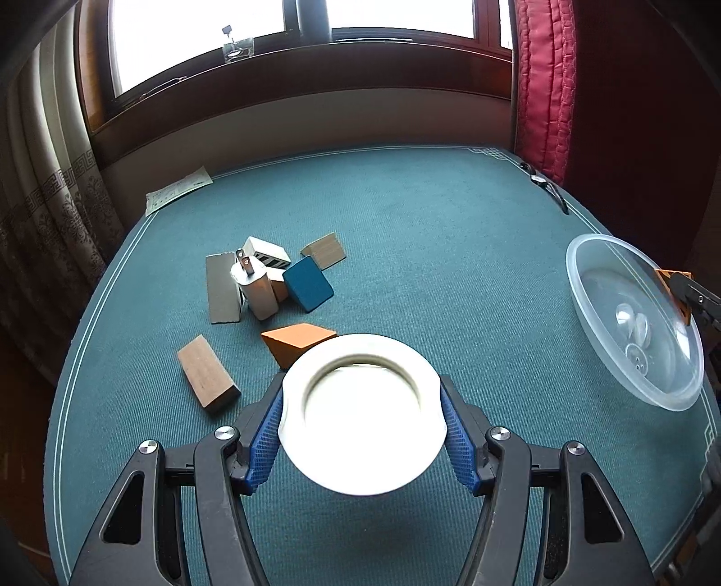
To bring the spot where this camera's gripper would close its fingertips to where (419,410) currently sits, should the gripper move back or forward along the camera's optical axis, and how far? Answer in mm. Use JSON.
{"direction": "back", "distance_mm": 29}

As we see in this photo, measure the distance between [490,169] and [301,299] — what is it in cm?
41.9

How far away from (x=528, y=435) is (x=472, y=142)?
25.42 inches

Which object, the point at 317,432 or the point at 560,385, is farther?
the point at 560,385

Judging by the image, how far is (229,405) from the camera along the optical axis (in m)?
0.171

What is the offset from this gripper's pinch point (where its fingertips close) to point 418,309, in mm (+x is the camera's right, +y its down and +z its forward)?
(47, -30, 90)

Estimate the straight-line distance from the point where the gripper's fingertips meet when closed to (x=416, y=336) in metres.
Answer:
0.085

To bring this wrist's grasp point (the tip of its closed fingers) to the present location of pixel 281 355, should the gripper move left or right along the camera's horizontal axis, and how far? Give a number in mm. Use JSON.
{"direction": "left", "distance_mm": 51}

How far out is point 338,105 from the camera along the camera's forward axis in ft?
1.534

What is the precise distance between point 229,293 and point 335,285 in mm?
94

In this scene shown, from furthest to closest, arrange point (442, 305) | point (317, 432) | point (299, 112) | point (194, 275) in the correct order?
point (299, 112)
point (194, 275)
point (442, 305)
point (317, 432)

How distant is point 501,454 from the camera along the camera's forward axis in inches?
2.59

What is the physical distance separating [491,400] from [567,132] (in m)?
0.496

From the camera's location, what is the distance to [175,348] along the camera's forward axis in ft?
0.667

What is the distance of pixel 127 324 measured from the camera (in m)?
0.221

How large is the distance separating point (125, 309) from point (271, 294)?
0.202 m

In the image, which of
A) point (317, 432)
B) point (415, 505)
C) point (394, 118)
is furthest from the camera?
point (394, 118)

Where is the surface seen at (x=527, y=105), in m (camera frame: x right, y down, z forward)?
(0.349, -0.416, 0.386)

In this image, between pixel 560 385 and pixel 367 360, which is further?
pixel 560 385

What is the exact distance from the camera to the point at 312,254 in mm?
255

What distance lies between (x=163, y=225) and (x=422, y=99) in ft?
1.868

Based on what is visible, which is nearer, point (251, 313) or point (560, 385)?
point (560, 385)

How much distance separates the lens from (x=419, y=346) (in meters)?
0.198

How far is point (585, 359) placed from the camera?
0.575ft

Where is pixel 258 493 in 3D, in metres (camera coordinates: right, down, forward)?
(-0.062, 0.115, 0.132)

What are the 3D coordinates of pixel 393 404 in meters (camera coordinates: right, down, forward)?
(0.013, 0.039, 0.104)

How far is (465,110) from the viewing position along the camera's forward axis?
0.494m
